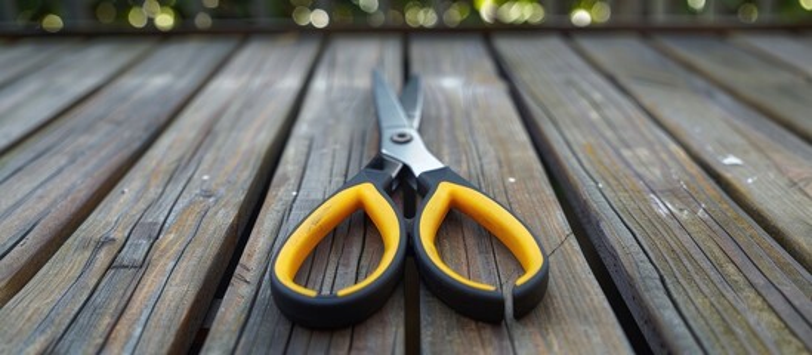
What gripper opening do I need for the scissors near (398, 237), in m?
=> 0.083
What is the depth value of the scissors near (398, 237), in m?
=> 0.398
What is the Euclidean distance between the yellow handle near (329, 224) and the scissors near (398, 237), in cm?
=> 2.9
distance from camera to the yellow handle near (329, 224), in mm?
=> 414
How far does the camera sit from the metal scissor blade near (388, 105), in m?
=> 0.558
